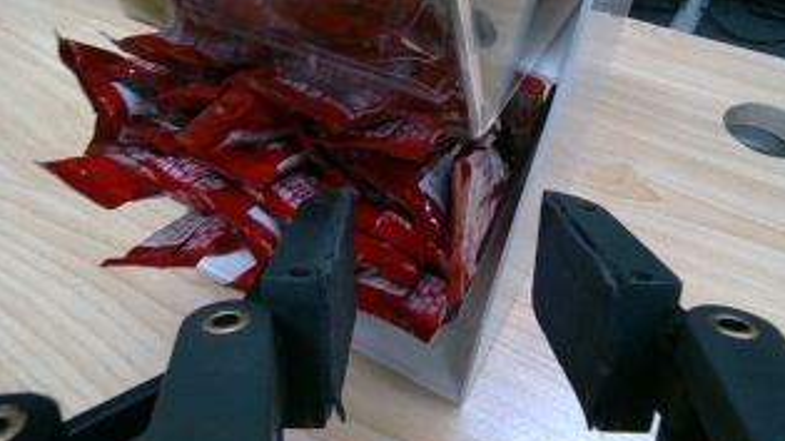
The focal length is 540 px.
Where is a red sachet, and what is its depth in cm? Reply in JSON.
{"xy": [200, 235], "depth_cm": 13.8}
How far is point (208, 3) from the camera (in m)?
0.112
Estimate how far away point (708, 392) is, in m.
0.061
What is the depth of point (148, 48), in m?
0.132
